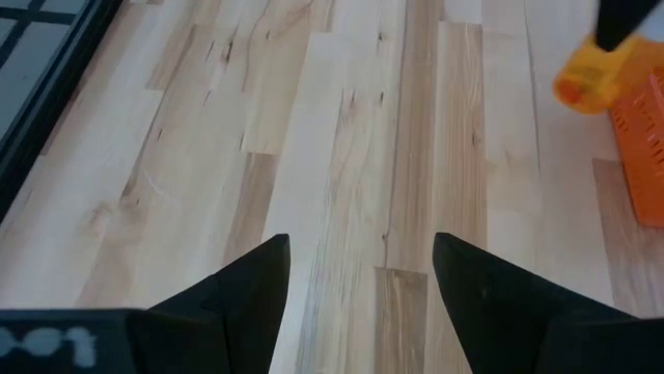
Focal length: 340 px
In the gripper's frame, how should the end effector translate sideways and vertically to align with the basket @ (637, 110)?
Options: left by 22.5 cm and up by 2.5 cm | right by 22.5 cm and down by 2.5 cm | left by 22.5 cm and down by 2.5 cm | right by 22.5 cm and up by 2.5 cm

right by 22.5 cm and up by 2.5 cm

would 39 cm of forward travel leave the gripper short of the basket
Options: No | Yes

No

